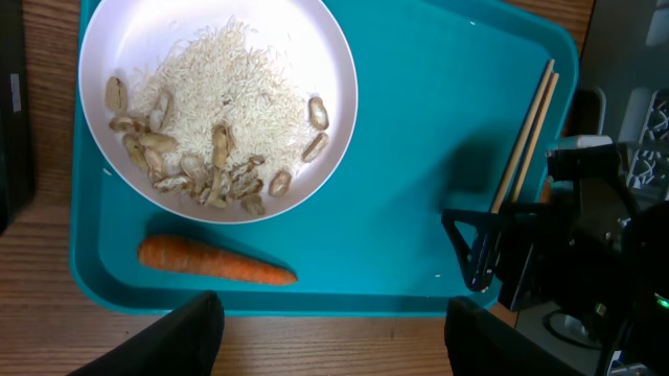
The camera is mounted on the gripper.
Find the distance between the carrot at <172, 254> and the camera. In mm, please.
248 millimetres

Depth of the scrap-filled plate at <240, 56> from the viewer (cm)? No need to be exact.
24 centimetres

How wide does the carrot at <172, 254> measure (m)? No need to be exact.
0.02 metres

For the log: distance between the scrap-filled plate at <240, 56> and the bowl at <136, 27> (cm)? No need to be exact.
7 centimetres

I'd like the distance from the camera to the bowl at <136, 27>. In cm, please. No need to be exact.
22 centimetres

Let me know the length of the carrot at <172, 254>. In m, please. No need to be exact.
0.11 metres

